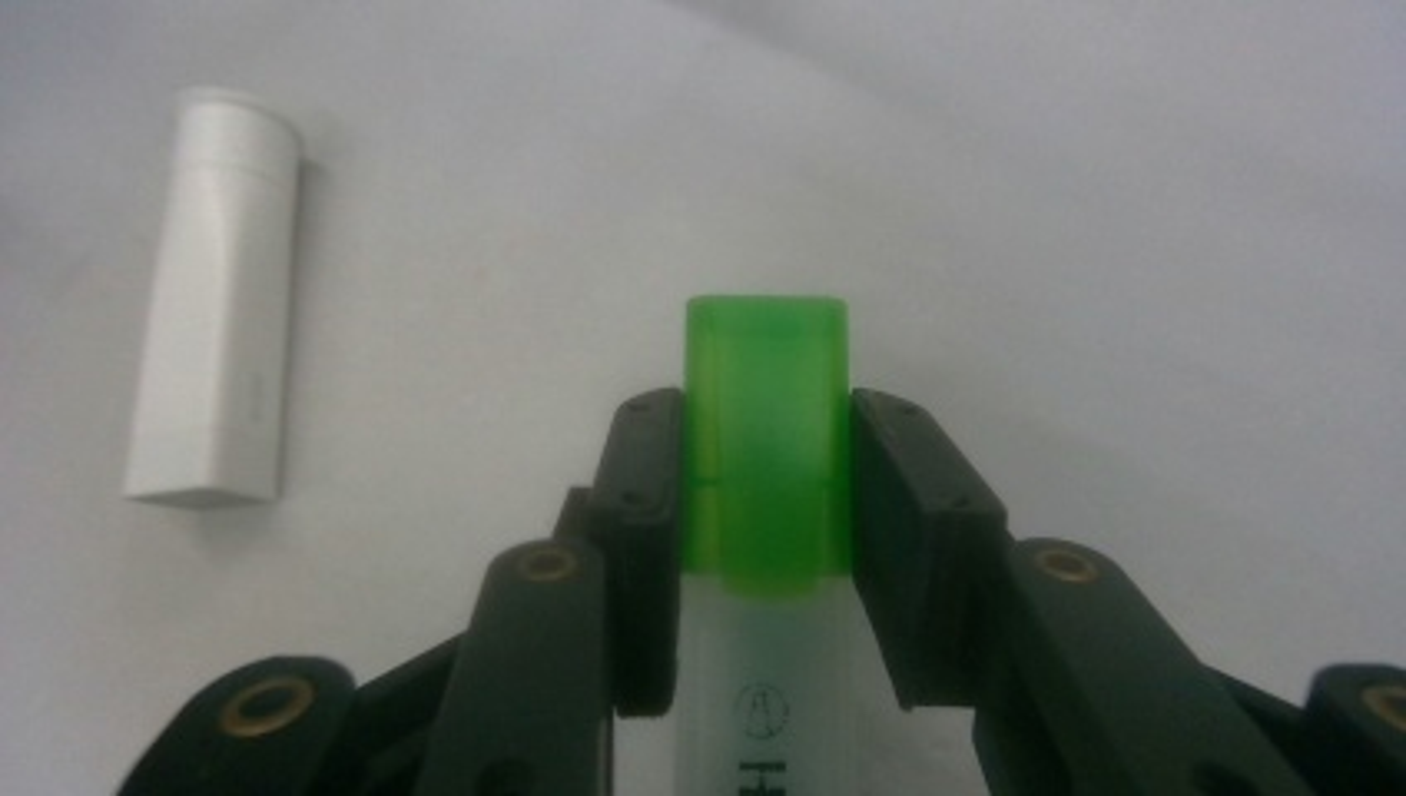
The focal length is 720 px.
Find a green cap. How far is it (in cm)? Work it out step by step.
Location: (767, 343)
Opposite edges: (766, 300), (766, 595)
Apparent span = 595 - 300 = 295 px
True span ≈ 3.5 cm
Depth = focal length · true span / apparent span = 720 · 3.5 / 295 = 8.5 cm
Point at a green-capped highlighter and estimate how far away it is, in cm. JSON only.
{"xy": [767, 595], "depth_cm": 8.5}
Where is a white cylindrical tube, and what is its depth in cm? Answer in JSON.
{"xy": [207, 422], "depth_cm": 13.5}
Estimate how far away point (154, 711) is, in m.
0.14
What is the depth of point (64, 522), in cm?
15.6
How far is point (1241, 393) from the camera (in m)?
0.13
